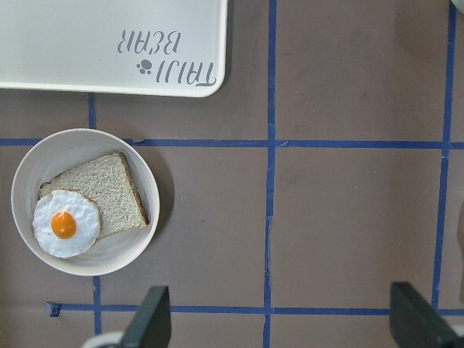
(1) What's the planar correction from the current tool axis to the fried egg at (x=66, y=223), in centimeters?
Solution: left: 25.6, down: 5.9
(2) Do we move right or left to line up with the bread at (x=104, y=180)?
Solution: left
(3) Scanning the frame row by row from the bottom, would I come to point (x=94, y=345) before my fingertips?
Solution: yes
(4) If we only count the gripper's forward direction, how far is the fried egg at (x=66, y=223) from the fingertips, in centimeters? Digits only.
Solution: 31.3
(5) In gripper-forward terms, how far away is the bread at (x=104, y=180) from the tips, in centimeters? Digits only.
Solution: 32.6
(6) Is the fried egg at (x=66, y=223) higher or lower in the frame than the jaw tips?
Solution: higher
